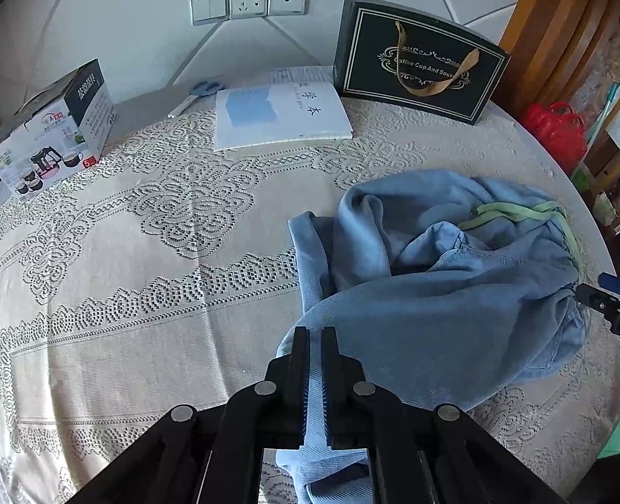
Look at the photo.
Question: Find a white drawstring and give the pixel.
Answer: White drawstring not found

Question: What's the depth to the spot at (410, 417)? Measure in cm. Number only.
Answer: 6.6

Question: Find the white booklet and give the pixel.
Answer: (281, 114)

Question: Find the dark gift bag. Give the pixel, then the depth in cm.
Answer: (420, 61), 33.9 centimeters

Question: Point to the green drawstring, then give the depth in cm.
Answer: (513, 214), 29.6 centimeters

